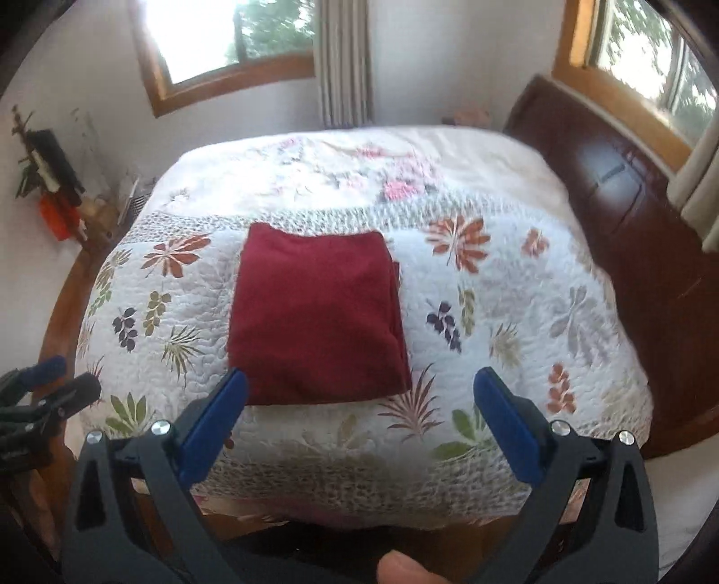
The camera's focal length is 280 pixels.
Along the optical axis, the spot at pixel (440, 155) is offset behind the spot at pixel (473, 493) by 68.9 centimeters.
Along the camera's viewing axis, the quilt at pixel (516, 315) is 49.6 centimeters out.
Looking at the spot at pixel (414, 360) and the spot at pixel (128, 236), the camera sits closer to the spot at pixel (414, 360).
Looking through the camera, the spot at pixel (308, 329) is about 33.2 centimeters away.
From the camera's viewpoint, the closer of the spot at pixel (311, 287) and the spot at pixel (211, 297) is the spot at pixel (311, 287).
